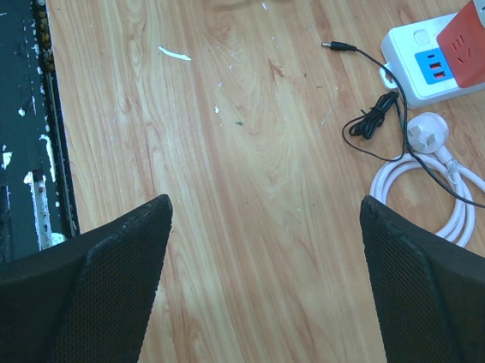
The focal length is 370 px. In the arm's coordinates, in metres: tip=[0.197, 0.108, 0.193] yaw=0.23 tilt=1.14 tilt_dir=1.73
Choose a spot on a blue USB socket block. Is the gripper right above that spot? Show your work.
Blue USB socket block: pixel (430, 59)
Where the gripper would land: (242, 233)
Offset right in the image ≈ 0.174 m
Offset up in the image ≈ 0.163 m
Image right, in the arm's axes = (cos(yaw), sin(yaw)) = (cos(0.23), sin(0.23)) = (0.974, 0.228)
Image up, in the arm's axes = (-sin(yaw), cos(yaw)) = (-0.228, 0.974)
Move = offset right * image right + offset up * image up = 0.174 * (0.974, 0.228) + 0.163 * (-0.228, 0.974) = (0.132, 0.198) m
Goal = tip + move = (0.197, 0.108) + (0.132, 0.198) = (0.329, 0.306) m
Length of the move = sqrt(0.132^2 + 0.198^2) = 0.238 m
Lined up (within 0.02 m)? 0.238 >= 0.02, so no
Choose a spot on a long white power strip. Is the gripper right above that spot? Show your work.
Long white power strip: pixel (410, 38)
Where the gripper would land: (242, 233)
Offset right in the image ≈ 0.155 m
Offset up in the image ≈ 0.184 m
Image right, in the arm's axes = (cos(yaw), sin(yaw)) = (cos(0.23), sin(0.23)) = (0.974, 0.228)
Image up, in the arm's axes = (-sin(yaw), cos(yaw)) = (-0.228, 0.974)
Move = offset right * image right + offset up * image up = 0.155 * (0.974, 0.228) + 0.184 * (-0.228, 0.974) = (0.109, 0.215) m
Goal = tip + move = (0.197, 0.108) + (0.109, 0.215) = (0.306, 0.323) m
Length of the move = sqrt(0.109^2 + 0.215^2) = 0.241 m
Lined up (within 0.02 m)? 0.241 >= 0.02, so no
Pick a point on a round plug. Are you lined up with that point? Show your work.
Round plug: pixel (428, 128)
Where the gripper would land: (242, 233)
Offset right in the image ≈ 0.163 m
Offset up in the image ≈ 0.092 m
Image right, in the arm's axes = (cos(yaw), sin(yaw)) = (cos(0.23), sin(0.23)) = (0.974, 0.228)
Image up, in the arm's axes = (-sin(yaw), cos(yaw)) = (-0.228, 0.974)
Move = offset right * image right + offset up * image up = 0.163 * (0.974, 0.228) + 0.092 * (-0.228, 0.974) = (0.138, 0.127) m
Goal = tip + move = (0.197, 0.108) + (0.138, 0.127) = (0.335, 0.235) m
Length of the move = sqrt(0.138^2 + 0.127^2) = 0.188 m
Lined up (within 0.02 m)? 0.188 >= 0.02, so no
